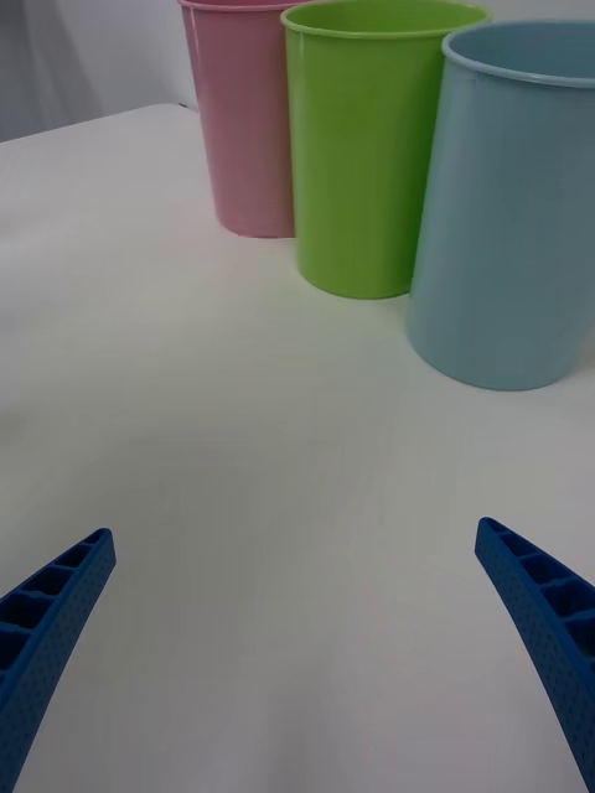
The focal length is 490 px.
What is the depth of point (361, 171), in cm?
39.6
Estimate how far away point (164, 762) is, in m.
0.23
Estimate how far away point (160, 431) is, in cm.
37.6
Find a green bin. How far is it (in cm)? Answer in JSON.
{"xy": [365, 97], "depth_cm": 35.5}
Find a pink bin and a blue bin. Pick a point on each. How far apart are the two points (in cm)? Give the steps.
Pink bin: at (238, 62), depth ≈ 44.4 cm
Blue bin: at (505, 268), depth ≈ 32.4 cm
Offset across the image ≈ 29.5 cm
Depth offset = 44.4 - 32.4 = 12.0 cm
Straight-line distance = √(offset across the image² + depth offset²) = √(29.5² + 12.0²) = 31.8 cm
